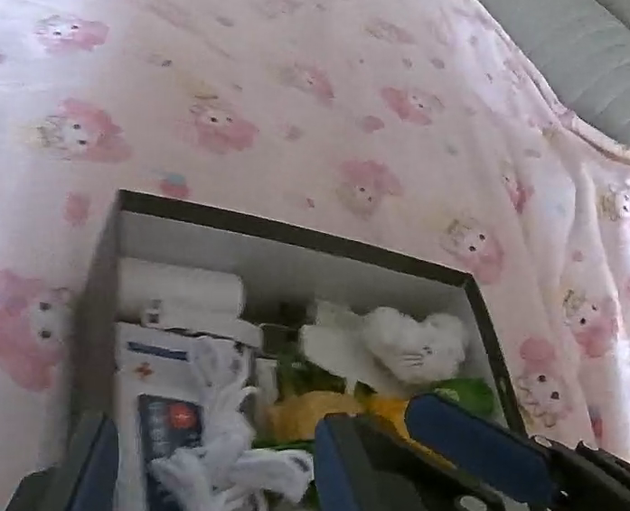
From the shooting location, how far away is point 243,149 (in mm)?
559

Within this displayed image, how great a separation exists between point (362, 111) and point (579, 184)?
0.304m

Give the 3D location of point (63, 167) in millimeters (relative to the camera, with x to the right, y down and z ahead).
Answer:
(-204, -75, 420)

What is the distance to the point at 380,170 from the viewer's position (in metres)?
0.623

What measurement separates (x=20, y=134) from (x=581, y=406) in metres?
0.563

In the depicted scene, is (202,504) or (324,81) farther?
(324,81)

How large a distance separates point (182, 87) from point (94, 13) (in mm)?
156

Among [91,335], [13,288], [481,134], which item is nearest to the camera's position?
[91,335]

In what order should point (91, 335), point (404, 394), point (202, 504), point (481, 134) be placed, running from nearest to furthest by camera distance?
point (202, 504) → point (91, 335) → point (404, 394) → point (481, 134)

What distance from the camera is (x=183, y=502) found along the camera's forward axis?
0.254 meters

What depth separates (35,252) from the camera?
0.360 meters

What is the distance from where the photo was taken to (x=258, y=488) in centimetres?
27.2

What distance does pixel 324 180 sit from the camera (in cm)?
59.9

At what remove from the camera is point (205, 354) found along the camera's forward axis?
1.108 ft

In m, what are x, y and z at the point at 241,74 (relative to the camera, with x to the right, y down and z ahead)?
(-0.084, -0.223, 0.654)

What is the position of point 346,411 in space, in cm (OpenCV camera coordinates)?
(2.1, 9.3, 32.5)

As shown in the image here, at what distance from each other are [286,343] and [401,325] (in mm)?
84

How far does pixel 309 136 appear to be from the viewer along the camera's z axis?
0.636m

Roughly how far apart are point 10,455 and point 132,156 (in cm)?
28.7

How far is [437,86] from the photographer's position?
0.760 m

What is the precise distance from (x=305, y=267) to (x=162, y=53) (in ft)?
1.112

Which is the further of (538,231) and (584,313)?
(538,231)
